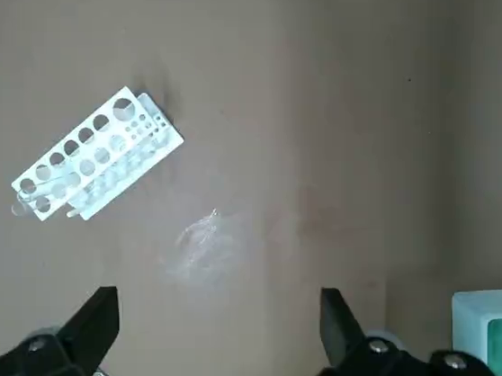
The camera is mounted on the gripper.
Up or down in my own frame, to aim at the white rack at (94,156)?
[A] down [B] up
B
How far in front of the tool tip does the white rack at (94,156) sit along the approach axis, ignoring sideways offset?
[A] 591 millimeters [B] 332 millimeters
B
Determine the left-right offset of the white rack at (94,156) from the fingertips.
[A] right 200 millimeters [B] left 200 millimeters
B
